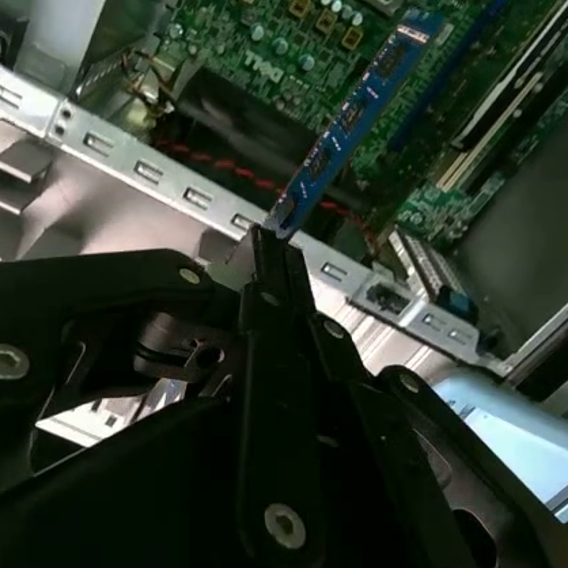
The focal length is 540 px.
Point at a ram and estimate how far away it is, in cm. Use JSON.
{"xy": [347, 116], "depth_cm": 16.6}
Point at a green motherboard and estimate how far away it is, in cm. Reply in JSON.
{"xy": [258, 33], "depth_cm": 32.0}
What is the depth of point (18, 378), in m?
0.073
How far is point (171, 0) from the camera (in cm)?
32.1
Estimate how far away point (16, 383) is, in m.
0.073
